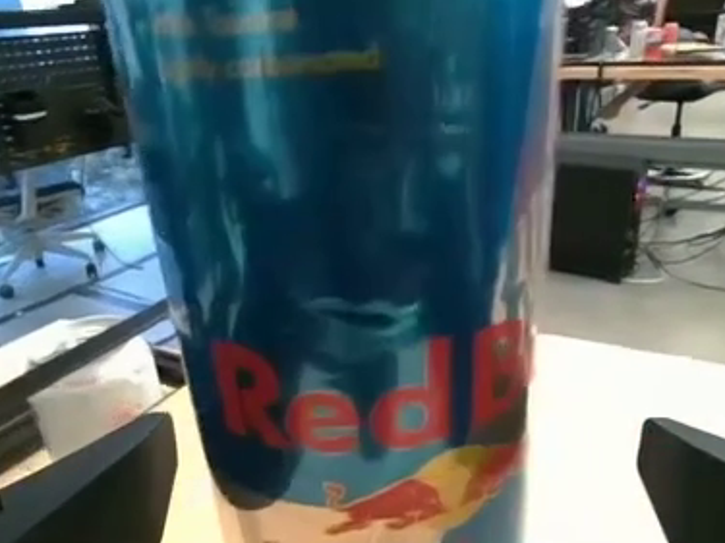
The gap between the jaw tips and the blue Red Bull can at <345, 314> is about 4.5cm.
